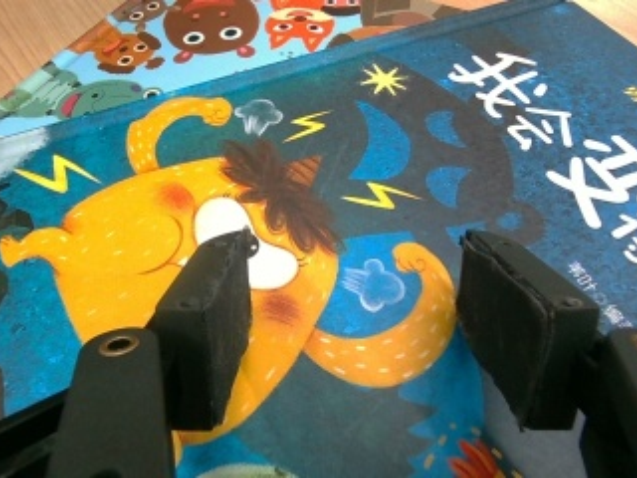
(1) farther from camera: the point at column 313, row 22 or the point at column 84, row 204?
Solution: The point at column 313, row 22
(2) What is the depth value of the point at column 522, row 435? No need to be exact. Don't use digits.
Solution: Nine centimetres
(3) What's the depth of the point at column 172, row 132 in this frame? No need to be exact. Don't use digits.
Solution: Fourteen centimetres
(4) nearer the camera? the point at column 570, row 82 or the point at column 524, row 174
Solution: The point at column 524, row 174
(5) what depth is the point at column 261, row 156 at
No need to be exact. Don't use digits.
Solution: Fourteen centimetres
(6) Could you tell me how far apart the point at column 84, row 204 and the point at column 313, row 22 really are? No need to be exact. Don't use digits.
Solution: Twelve centimetres
